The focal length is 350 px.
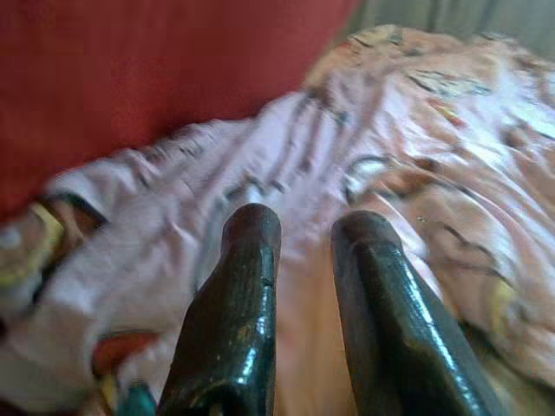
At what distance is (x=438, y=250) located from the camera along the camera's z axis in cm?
31.7

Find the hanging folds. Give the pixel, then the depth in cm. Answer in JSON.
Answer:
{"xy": [286, 147], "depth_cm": 44.2}

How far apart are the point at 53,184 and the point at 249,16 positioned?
0.786ft

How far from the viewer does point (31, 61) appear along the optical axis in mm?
187

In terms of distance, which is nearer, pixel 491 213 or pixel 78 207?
pixel 78 207

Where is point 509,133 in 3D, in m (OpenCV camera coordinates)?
(0.431, -0.142, 0.654)

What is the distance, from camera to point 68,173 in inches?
10.92

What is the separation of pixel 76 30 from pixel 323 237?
264 mm

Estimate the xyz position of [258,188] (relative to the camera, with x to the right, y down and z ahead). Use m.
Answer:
(-0.021, -0.021, 0.360)

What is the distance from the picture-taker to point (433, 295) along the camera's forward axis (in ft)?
0.213

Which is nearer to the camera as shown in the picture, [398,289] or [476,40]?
[398,289]

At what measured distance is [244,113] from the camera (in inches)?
20.15

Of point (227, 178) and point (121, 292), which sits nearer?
point (121, 292)

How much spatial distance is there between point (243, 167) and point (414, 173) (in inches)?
6.90

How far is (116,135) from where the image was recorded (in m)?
0.306

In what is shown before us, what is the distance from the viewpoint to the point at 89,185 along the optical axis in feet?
0.917

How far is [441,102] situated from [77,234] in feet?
2.394

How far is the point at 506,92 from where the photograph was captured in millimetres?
843
